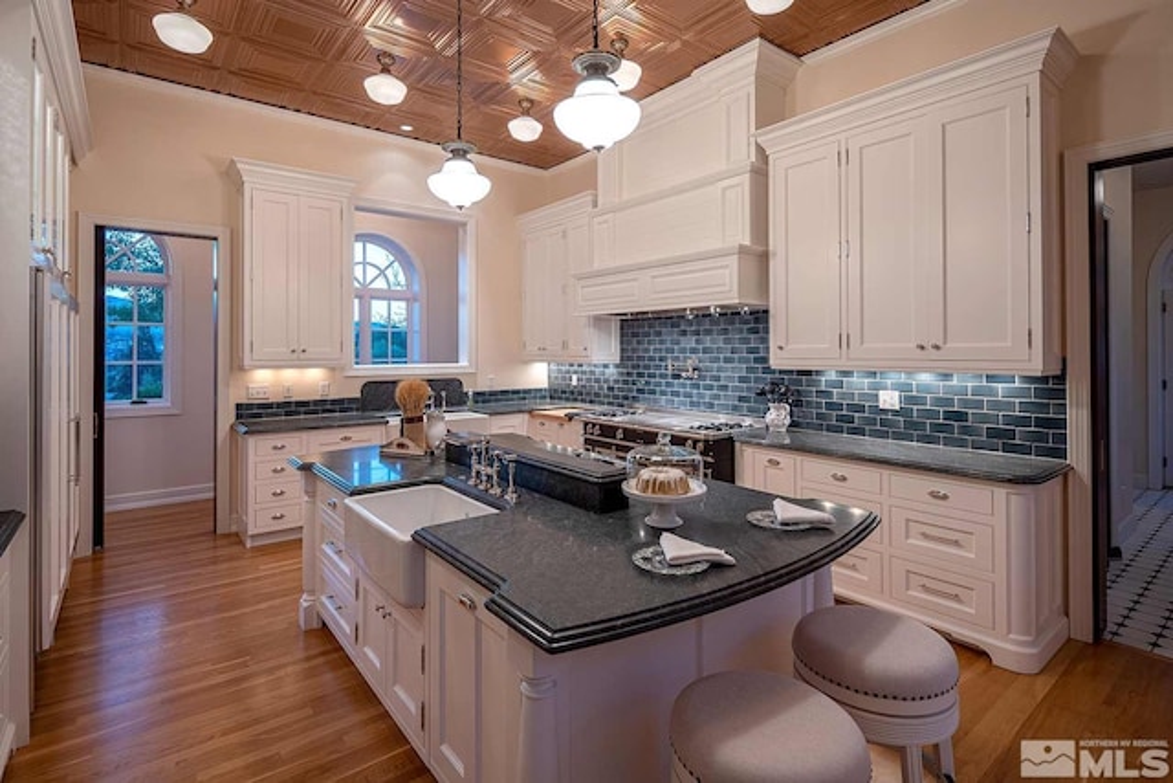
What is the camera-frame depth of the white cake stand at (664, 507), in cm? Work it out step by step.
Edges: (623, 492), (707, 491)
Actual size parallel to the image plane ≈ 25.0 cm
Size in pixels = √((707 − 623)² + (492 − 491)²) = 84 px
Focal length ≈ 610 px
Distance from the camera = focal length × actual size / size in pixels = 610 × 25.0 / 84 = 181.5 cm
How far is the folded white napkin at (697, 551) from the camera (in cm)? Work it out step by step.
Edges: (659, 540), (735, 564)
Actual size parallel to the image plane ≈ 19.6 cm
Size in pixels = √((735 − 659)² + (564 − 540)²) = 80 px
Distance from the camera = focal length × actual size / size in pixels = 610 × 19.6 / 80 = 149.4 cm
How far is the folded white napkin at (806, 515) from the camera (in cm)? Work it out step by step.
Edges: (772, 503), (835, 522)
Actual size parallel to the image plane ≈ 19.7 cm
Size in pixels = √((835 − 772)² + (522 − 503)²) = 66 px
Distance from the camera = focal length × actual size / size in pixels = 610 × 19.7 / 66 = 182.1 cm
